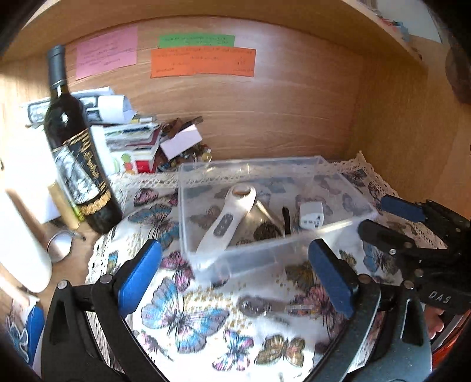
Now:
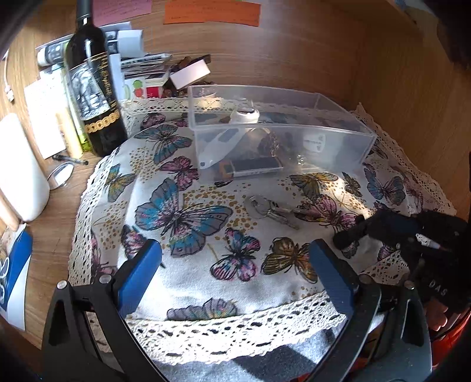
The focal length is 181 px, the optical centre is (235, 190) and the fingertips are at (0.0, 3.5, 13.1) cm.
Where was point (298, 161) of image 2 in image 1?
[294, 250]
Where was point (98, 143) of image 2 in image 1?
[93, 220]
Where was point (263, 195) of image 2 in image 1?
[258, 295]
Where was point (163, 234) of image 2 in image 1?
[169, 334]
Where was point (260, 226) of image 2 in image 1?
[254, 325]
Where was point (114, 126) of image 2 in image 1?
[106, 205]
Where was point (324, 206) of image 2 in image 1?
[316, 296]
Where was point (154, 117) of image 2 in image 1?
[147, 193]
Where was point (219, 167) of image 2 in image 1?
[215, 266]
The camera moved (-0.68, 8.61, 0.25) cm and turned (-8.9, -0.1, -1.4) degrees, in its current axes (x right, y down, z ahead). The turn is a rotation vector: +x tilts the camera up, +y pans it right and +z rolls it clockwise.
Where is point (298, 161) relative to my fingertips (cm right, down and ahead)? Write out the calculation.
Same point in image 1: (294, 250)
Lens distortion: too large to triangulate
Depth ≈ 21.2 cm
Right of the camera ≈ 7.7 cm
Down from the camera ≈ -3.5 cm
Offset = (right, down, depth) − fingertips = (7.7, -3.5, 21.2) − (0.0, 3.5, 13.1) = (7.7, -7.0, 8.1) cm
Between the fingers? no
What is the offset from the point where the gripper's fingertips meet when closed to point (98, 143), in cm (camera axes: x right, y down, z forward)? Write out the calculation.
Same point in image 1: (93, 220)
Lens distortion: too large to triangulate
Depth ≈ 21.6 cm
Right of the camera ≈ -21.4 cm
Down from the camera ≈ -7.3 cm
Offset = (right, down, depth) − fingertips = (-21.4, -7.3, 21.6) − (0.0, 3.5, 13.1) = (-21.4, -10.8, 8.5) cm
Between the fingers? no
